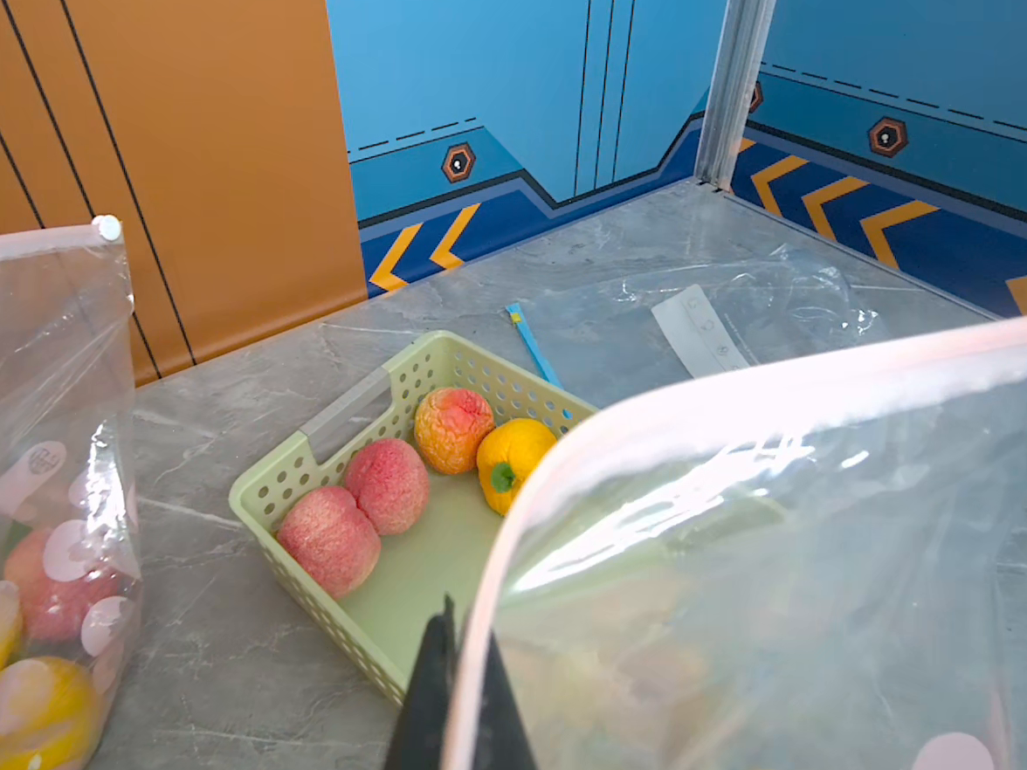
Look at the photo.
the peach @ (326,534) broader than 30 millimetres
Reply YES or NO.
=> YES
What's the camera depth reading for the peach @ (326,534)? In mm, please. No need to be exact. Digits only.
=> 373
